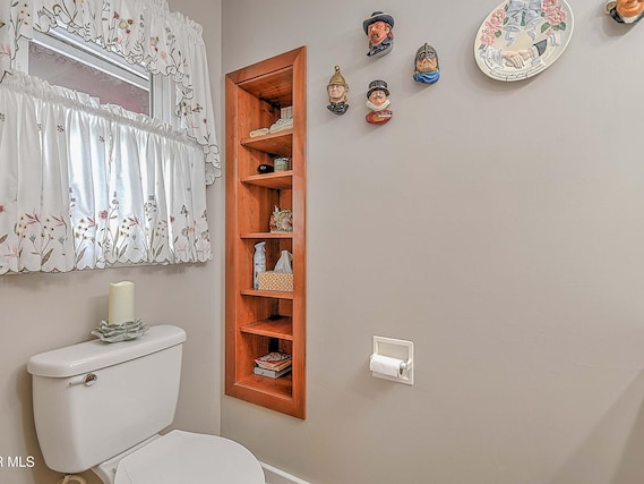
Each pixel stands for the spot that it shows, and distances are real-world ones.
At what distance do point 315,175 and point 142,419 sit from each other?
1.17 m

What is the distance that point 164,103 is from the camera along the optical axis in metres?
1.53

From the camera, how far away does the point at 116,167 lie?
1263 mm

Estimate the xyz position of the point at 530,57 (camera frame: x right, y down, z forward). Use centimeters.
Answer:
(67, -59, 99)

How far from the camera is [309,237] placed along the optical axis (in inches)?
57.4

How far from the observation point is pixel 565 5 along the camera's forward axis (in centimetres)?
94

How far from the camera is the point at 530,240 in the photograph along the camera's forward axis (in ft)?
3.29

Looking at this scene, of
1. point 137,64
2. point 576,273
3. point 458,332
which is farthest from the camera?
point 137,64

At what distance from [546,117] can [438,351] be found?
34.1 inches

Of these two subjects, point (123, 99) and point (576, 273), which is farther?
point (123, 99)

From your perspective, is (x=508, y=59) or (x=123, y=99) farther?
(x=123, y=99)

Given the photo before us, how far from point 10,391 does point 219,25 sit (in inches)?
71.8

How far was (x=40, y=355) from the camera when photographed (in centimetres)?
108

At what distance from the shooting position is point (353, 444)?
1.33 m

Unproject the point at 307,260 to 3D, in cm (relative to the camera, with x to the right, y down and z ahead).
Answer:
(-6, 8, 146)

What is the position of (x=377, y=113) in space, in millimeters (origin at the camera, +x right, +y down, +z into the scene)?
(222, -507, 1251)

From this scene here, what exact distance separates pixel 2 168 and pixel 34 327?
0.52 metres

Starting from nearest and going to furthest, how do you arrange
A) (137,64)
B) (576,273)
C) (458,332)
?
1. (576,273)
2. (458,332)
3. (137,64)

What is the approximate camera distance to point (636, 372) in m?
0.87

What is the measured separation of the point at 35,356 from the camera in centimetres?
108

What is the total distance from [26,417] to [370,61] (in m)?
1.78

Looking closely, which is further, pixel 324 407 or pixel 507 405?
pixel 324 407

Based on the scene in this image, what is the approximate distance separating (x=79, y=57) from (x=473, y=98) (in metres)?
1.49
